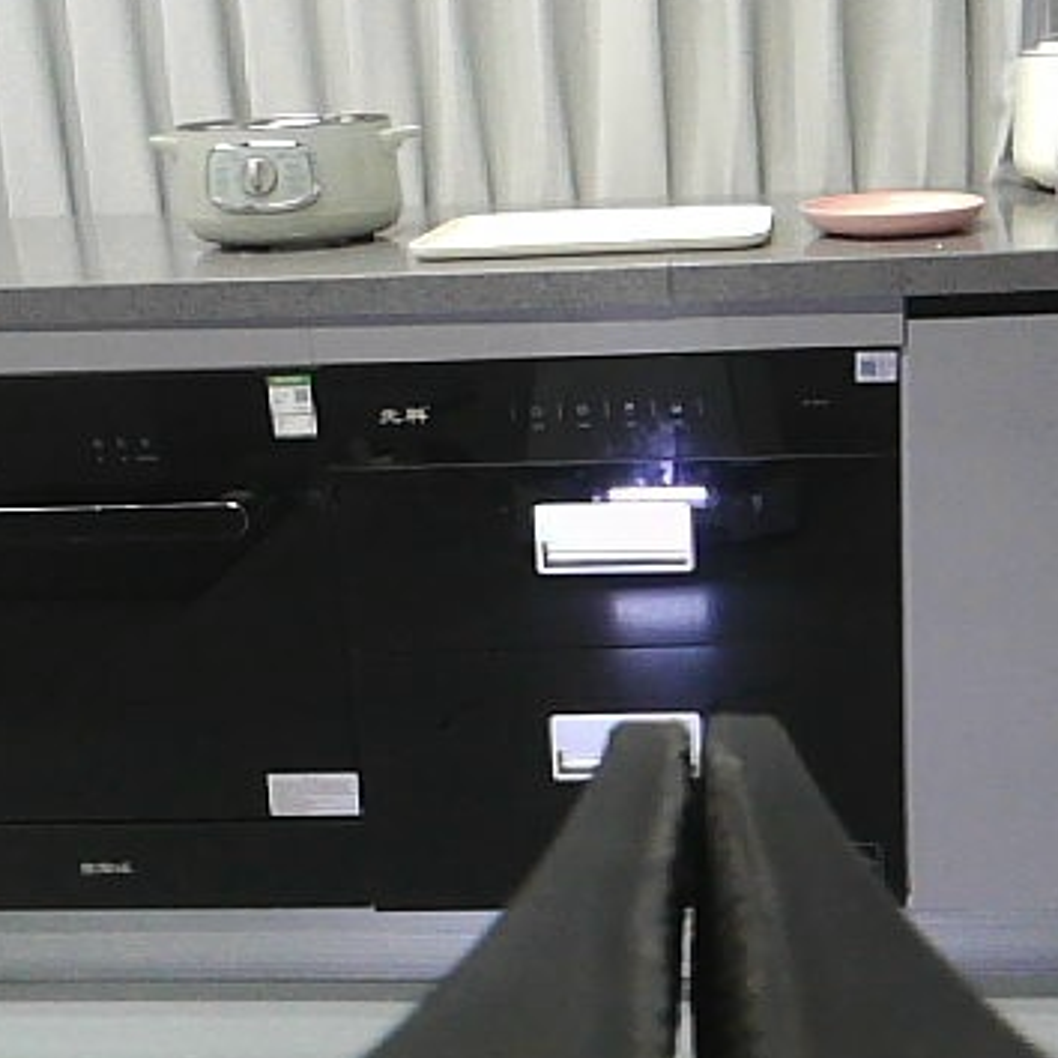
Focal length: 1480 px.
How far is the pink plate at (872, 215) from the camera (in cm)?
151.5
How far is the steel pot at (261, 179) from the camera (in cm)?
161.5
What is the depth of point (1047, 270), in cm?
140.3
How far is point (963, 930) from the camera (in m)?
1.650
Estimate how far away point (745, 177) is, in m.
2.013
